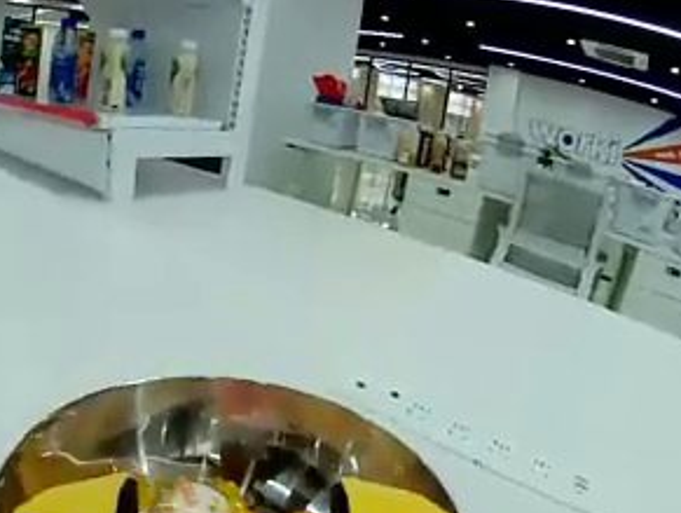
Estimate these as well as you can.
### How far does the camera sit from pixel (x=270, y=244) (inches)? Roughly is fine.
roughly 32 inches

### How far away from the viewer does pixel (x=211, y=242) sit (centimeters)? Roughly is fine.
roughly 76 centimeters

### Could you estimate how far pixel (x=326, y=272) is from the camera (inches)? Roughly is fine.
roughly 29 inches

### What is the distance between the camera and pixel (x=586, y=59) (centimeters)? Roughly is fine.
roughly 575 centimeters

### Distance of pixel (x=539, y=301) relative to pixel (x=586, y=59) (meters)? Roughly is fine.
roughly 6.40 meters

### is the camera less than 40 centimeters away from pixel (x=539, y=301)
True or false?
false

